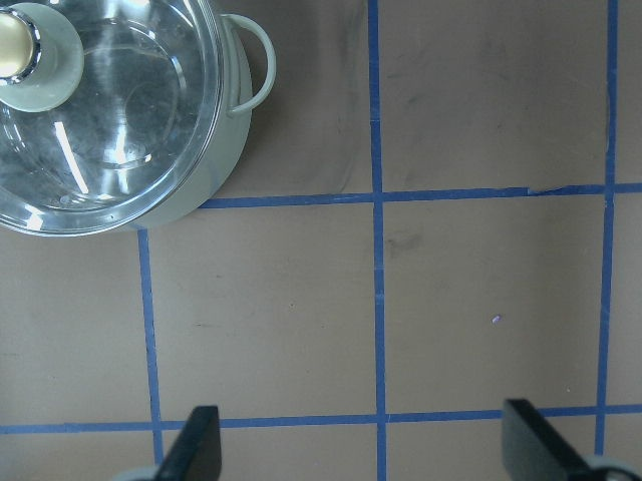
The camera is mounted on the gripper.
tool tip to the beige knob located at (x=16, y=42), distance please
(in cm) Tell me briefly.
From the end effector fingertips to the beige knob located at (x=16, y=42) it is 28.9 cm.

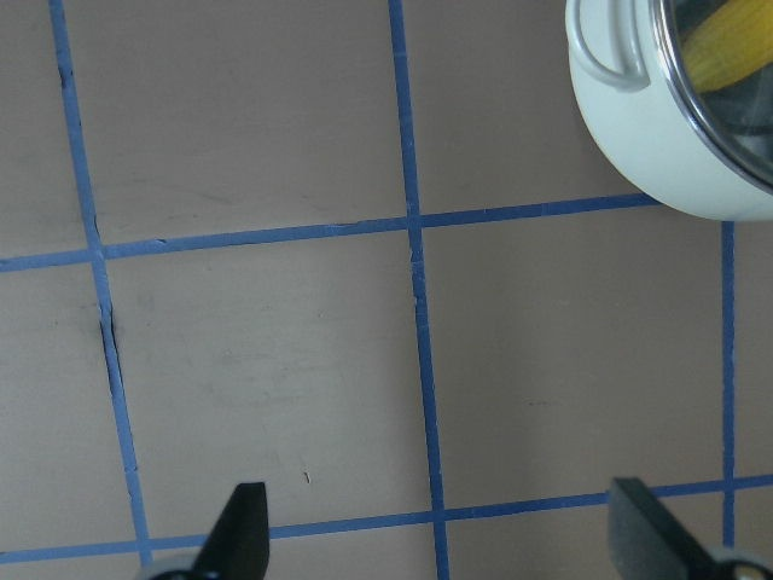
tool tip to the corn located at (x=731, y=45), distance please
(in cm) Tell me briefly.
From the end effector fingertips to the corn located at (x=731, y=45) it is 32.5 cm.

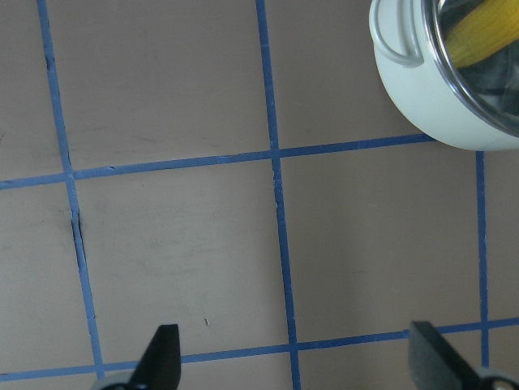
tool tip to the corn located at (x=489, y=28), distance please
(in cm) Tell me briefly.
From the end effector fingertips to the corn located at (x=489, y=28) it is 34.1 cm.

